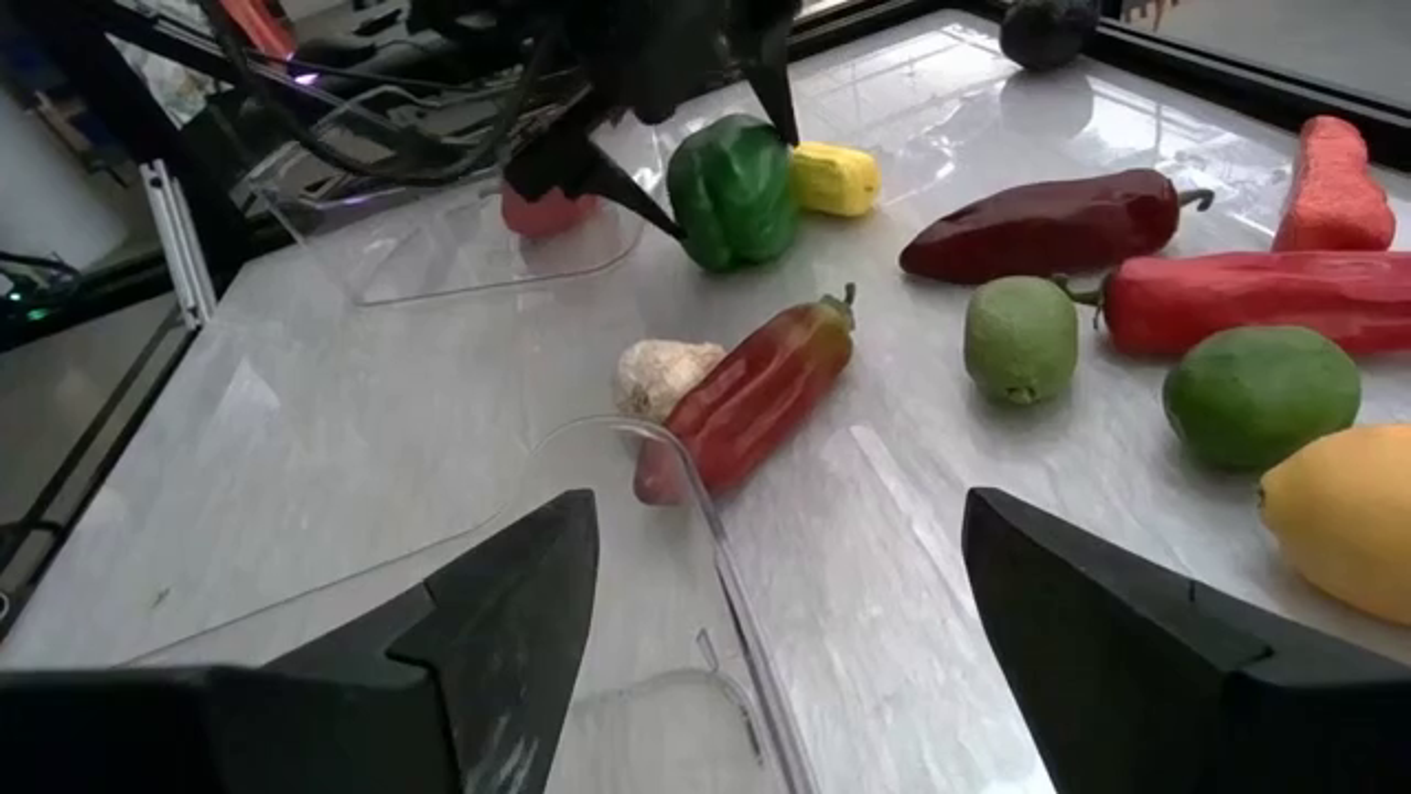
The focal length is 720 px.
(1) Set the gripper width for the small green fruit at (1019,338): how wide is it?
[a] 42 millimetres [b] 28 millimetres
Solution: a
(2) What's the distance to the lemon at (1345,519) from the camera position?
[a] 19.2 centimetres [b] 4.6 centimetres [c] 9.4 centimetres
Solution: a
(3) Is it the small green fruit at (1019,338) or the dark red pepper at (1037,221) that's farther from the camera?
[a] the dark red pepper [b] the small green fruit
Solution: a
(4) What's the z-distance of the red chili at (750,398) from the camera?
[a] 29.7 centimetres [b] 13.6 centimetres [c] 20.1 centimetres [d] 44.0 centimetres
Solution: a
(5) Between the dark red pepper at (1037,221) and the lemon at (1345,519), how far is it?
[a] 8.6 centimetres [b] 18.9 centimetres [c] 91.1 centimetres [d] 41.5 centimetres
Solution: b
